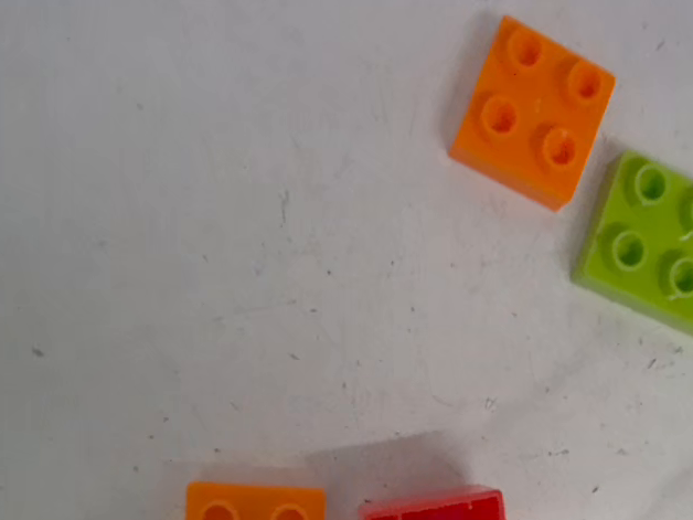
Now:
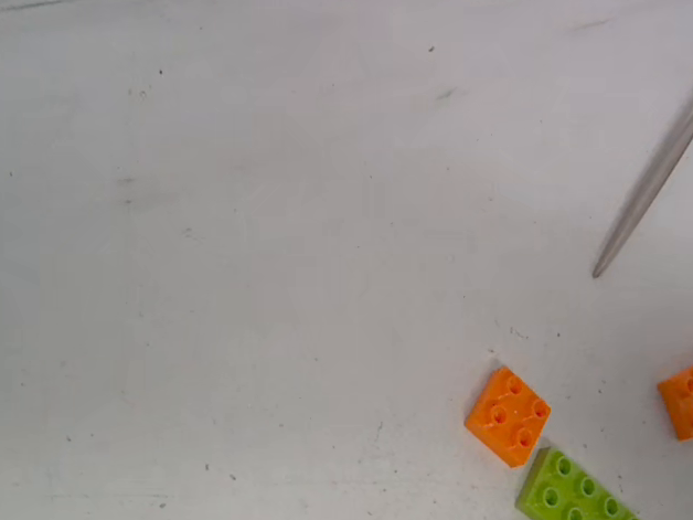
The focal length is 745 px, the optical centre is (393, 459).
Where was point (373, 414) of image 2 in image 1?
[268, 183]
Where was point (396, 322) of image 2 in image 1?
out of view
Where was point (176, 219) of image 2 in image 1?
out of view
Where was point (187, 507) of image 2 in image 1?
out of view
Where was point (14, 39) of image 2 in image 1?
out of view
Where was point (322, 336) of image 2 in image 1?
[143, 64]
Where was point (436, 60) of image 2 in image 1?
out of view
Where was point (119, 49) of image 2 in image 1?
out of view
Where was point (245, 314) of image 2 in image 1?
out of view
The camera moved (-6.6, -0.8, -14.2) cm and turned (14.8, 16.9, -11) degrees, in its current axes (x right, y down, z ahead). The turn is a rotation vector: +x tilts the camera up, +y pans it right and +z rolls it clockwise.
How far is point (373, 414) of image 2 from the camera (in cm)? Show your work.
Match in image 1: (268, 183)
Lens distortion: small, but non-square pixels can throw off triangulation
Depth by eye: about 31.7 cm
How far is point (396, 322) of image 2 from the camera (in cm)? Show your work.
Match in image 1: out of view, so can't triangulate
Depth by eye: about 32.9 cm
